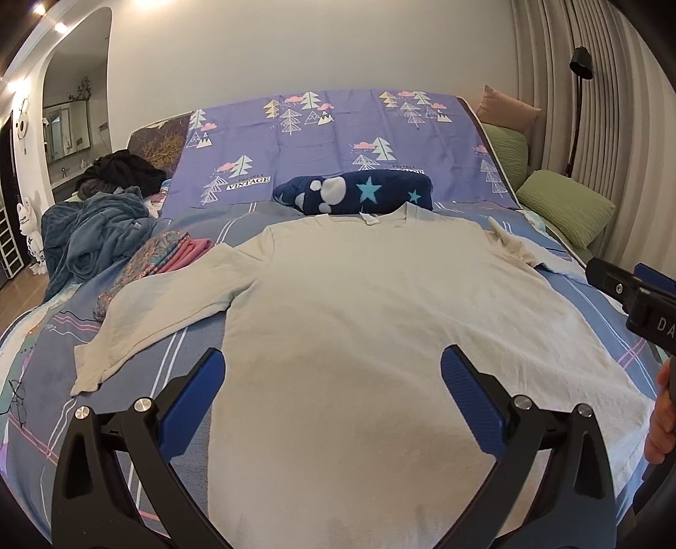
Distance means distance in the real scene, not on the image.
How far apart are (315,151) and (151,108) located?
46.38 inches

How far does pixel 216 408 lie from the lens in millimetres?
178

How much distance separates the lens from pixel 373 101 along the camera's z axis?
3.593 feet

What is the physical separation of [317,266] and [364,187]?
262mm

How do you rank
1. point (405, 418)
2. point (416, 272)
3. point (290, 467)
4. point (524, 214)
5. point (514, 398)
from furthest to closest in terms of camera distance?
point (524, 214) > point (416, 272) > point (405, 418) > point (290, 467) > point (514, 398)

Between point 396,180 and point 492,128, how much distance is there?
1.112 meters

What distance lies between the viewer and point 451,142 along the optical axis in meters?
1.024

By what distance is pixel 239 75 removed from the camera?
41.16 inches

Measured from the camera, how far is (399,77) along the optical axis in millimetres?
1106

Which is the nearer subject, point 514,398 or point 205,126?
point 514,398

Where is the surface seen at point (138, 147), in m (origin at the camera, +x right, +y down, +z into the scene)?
(-1.092, -0.707, 1.005)

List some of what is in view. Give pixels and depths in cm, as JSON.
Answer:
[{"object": "pale beige long-sleeved shirt", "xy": [359, 303], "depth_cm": 28.7}, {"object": "navy star-print plush pillow", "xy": [359, 191], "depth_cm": 53.2}]

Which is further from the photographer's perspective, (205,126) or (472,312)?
(205,126)

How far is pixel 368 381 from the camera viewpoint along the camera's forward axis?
0.667 ft

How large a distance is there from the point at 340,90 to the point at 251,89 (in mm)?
486

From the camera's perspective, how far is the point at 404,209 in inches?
19.99

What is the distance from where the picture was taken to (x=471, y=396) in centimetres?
7.8

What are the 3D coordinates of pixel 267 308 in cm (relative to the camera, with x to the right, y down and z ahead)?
(-7.6, 3.8, 28.1)
